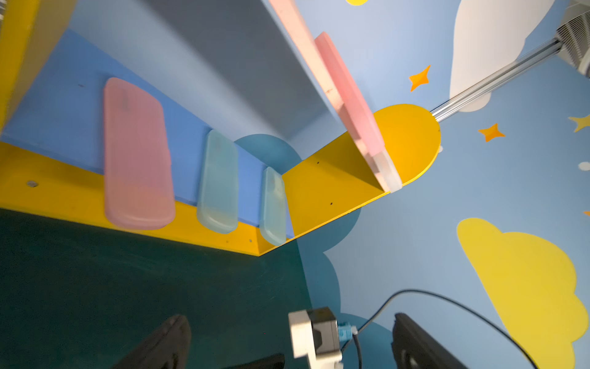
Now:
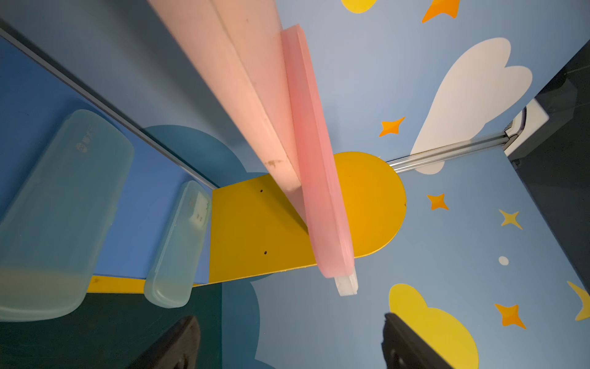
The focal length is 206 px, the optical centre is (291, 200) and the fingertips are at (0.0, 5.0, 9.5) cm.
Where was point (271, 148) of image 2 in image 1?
[327, 81]
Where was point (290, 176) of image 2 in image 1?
[338, 98]
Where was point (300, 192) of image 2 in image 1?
[344, 107]
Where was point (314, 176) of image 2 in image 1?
[349, 95]
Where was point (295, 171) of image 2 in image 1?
[339, 94]
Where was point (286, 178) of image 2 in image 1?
[336, 100]
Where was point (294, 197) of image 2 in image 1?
[342, 112]
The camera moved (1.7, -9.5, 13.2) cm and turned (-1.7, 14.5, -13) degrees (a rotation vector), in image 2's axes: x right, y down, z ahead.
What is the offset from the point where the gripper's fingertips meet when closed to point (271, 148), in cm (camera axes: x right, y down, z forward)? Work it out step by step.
In image 1: (327, 81)
Lens distortion: small, but non-square pixels can throw off triangulation
Estimated depth ≈ 8.9 cm
Right of the camera ≈ -0.8 cm
Down from the camera ≈ -2.1 cm
From the fingertips = (right, down, depth) - fingertips = (-0.8, -2.1, 8.9) - (0.0, 5.0, 9.5) = (-0.8, -7.1, -0.6) cm
Between the fingers? no
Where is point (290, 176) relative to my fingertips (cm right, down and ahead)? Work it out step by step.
In image 1: (338, 98)
Lens distortion: small, but non-square pixels can throw off triangulation
Estimated depth ≈ 11.2 cm
Right of the camera = (x - centre x) × depth / focal length = (290 - 291) × 11.2 / 206 = -0.1 cm
Down from the camera = (y - centre y) × depth / focal length = (176 - 200) × 11.2 / 206 = -1.3 cm
From the fingertips = (right, down, depth) - fingertips = (-0.1, -1.3, 11.2) - (0.0, 5.0, 9.5) = (-0.1, -6.3, 1.7) cm
Between the fingers? no
